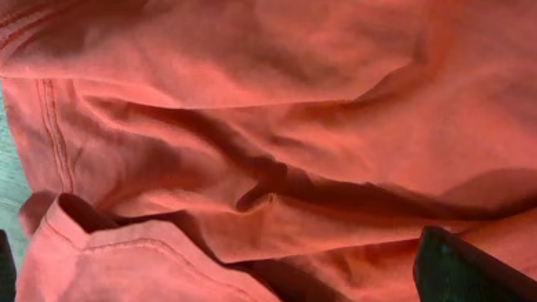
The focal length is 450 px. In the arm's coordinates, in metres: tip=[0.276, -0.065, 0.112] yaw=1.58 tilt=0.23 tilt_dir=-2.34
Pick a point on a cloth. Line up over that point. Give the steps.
Cloth: pixel (322, 59)
Going straight down, the gripper lands at: (255, 104)
Offset right in the image ≈ 0.027 m
Offset up in the image ≈ 0.019 m
Image right, in the arm's axes = (cos(yaw), sin(yaw)) = (cos(1.58), sin(1.58)) = (-0.009, 1.000)
Image up, in the arm's axes = (-sin(yaw), cos(yaw)) = (-1.000, -0.009)
Move = offset right * image right + offset up * image up = 0.027 * (-0.009, 1.000) + 0.019 * (-1.000, -0.009) = (-0.019, 0.027) m
Goal = tip + move = (0.276, -0.065) + (-0.019, 0.027) = (0.257, -0.038) m
Length of the move = sqrt((-0.019)^2 + 0.027^2) = 0.033 m
Lined up before moving (within 0.02 m)? 0.033 >= 0.02, so no
